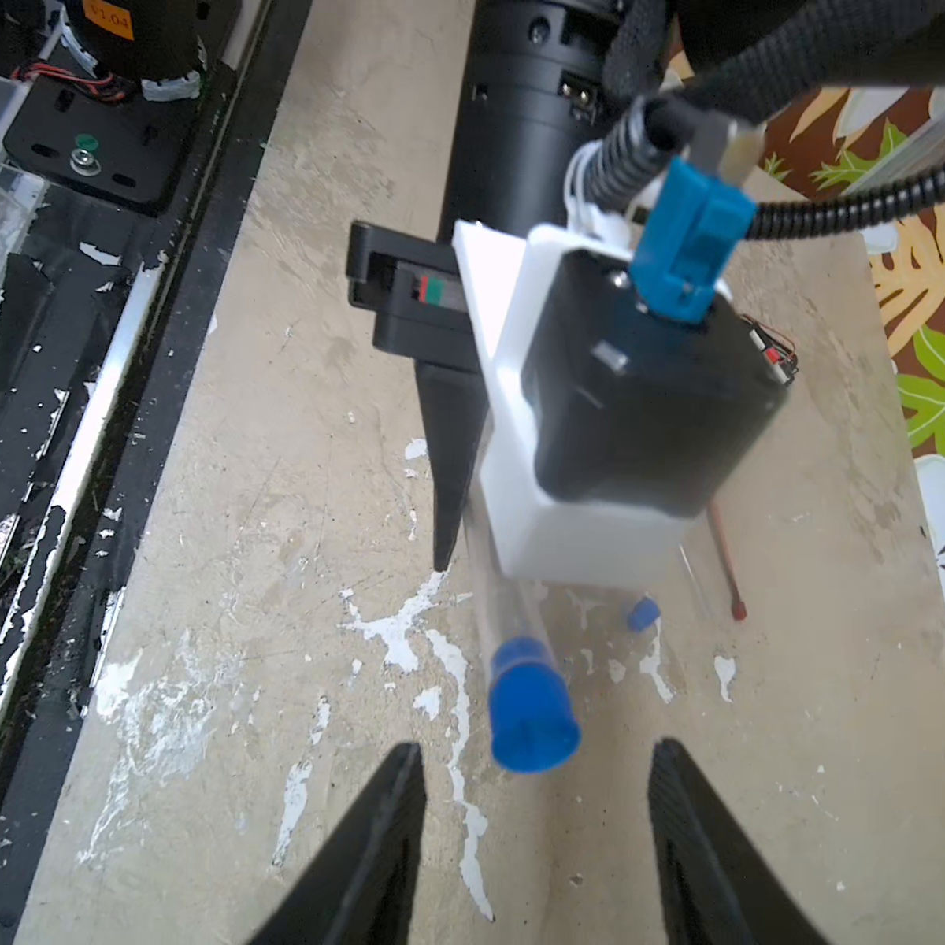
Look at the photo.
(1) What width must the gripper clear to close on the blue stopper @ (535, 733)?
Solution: 15 mm
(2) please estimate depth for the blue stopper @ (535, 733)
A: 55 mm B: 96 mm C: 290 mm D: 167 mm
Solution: B: 96 mm
